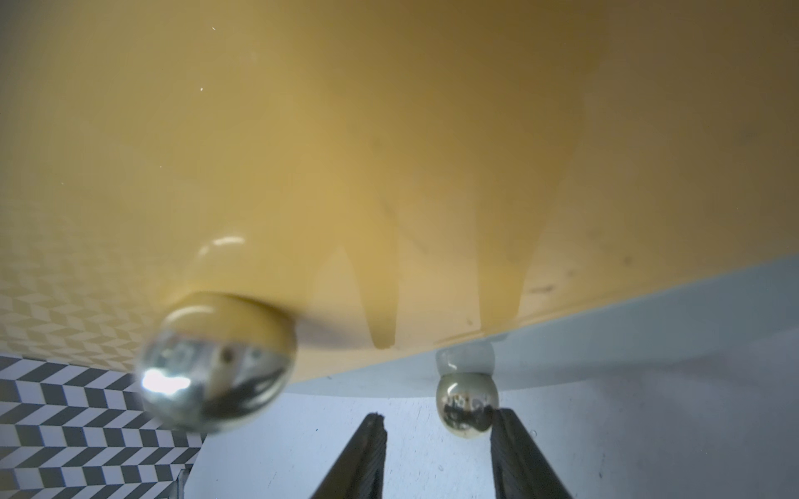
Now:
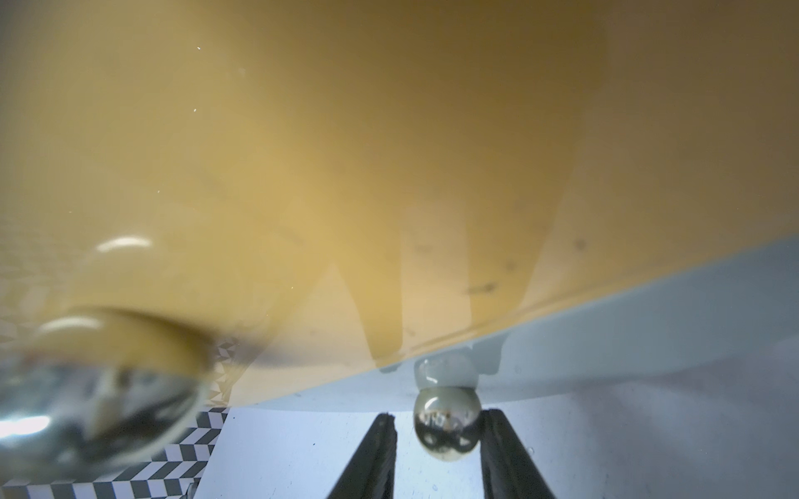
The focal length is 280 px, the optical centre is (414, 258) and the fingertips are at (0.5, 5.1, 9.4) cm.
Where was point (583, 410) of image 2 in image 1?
[584, 396]
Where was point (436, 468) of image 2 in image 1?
[442, 450]
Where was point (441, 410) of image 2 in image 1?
[462, 394]
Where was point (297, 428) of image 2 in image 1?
[301, 415]
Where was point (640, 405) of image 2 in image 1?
[644, 389]
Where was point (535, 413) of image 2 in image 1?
[539, 400]
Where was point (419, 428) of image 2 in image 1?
[442, 409]
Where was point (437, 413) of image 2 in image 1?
[458, 396]
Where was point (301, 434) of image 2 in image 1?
[304, 420]
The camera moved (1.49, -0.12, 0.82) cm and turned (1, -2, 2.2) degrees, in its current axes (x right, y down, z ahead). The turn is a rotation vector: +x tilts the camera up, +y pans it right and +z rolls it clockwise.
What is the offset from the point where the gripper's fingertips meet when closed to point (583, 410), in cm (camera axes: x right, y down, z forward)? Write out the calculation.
In image 1: (584, 396)
Lens distortion: small
Without the rotation = (584, 396) rotated by (-1, 2, -2.2) degrees = (605, 398)
Parallax in x = 605 - 583 = 22 px
Pixels from centre = 605 - 414 = 191 px
Depth = (focal length * move right - pixels from centre * move ahead) / parallax = (280 * 1.49 - 191 * 0.82) / 22 = (417.2 - 156.62) / 22 = 260.58 / 22 = 11.8 cm
Right of the camera: about 7.1 cm
Down from the camera: about 6.0 cm
Offset = (right, down, depth) - fingertips = (7.1, 6.0, 11.8) - (0.5, 5.1, 9.4) = (6.6, 0.9, 2.4) cm
Between the fingers? no
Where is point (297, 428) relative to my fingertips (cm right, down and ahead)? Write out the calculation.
In image 1: (301, 415)
Lens distortion: small
Without the rotation = (301, 415) rotated by (-1, 2, -2.2) degrees = (317, 423)
Parallax in x = 317 - 297 = 20 px
Pixels from centre = 317 - 414 = -97 px
Depth = (focal length * move right - pixels from centre * move ahead) / parallax = (280 * 1.49 - (-97) * 0.82) / 20 = (417.2 - (-79.54)) / 20 = 496.74 / 20 = 24.8 cm
Right of the camera: about -10.5 cm
Down from the camera: about 14.2 cm
Offset = (right, down, depth) - fingertips = (-10.5, 14.2, 24.8) - (0.5, 5.1, 9.4) = (-11.0, 9.1, 15.4) cm
Between the fingers? no
